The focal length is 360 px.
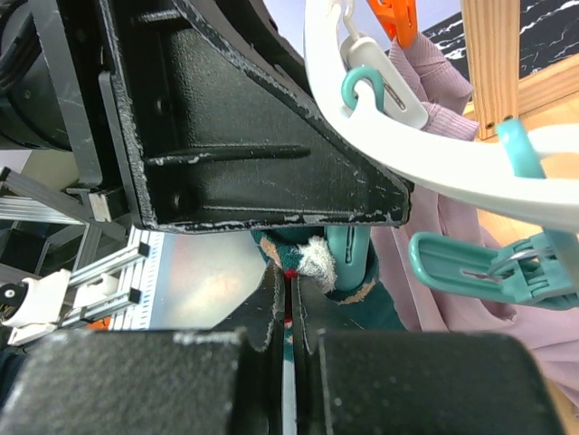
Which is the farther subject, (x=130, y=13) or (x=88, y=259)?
(x=88, y=259)

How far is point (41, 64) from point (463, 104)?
0.219 metres

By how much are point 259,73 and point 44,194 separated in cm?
245.5

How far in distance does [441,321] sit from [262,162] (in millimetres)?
264

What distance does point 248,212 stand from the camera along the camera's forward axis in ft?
0.392

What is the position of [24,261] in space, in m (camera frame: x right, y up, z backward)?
(-1.794, -0.267, -2.341)

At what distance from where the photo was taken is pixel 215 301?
1.969ft

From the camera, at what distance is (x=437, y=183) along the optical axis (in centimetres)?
6.9

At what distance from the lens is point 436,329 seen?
30.8cm

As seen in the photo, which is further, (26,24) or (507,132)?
(26,24)

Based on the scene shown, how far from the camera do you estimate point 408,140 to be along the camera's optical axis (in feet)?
0.245

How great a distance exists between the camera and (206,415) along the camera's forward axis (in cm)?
3.0

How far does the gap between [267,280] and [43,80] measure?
10.3cm

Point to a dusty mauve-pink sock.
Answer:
(443, 226)

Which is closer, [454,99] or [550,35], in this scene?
[454,99]

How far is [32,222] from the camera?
8.295ft

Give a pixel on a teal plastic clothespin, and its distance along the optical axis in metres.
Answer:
[349, 254], 0.129 metres

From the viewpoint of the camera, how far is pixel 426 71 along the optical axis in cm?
21.1

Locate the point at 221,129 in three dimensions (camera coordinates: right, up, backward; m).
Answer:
(-0.023, 0.029, -0.113)
